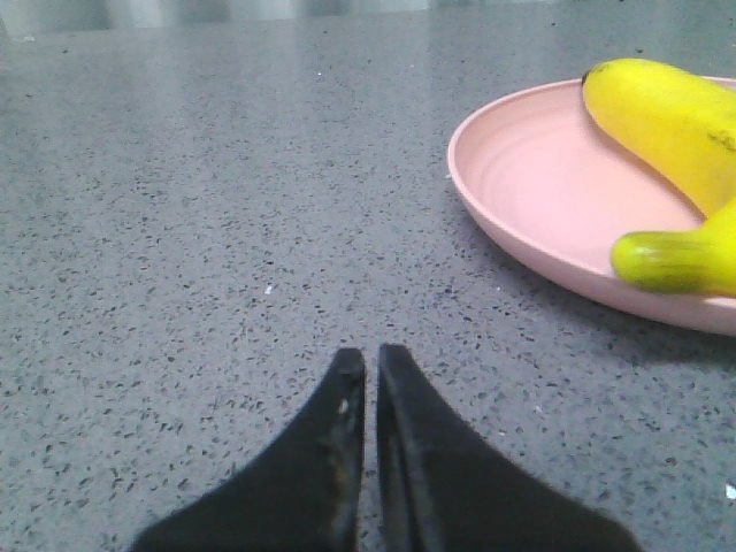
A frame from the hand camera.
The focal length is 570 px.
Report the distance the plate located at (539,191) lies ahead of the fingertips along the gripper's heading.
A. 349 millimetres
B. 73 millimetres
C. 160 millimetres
C
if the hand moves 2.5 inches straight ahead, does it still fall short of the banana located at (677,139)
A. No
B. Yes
B
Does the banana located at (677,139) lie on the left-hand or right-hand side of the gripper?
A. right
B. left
A
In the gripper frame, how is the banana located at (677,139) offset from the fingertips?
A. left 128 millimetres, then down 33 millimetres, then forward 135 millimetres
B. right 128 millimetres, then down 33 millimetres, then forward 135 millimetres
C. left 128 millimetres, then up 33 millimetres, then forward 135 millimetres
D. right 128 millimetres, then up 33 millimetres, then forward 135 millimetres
D
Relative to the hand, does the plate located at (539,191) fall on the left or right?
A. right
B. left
A
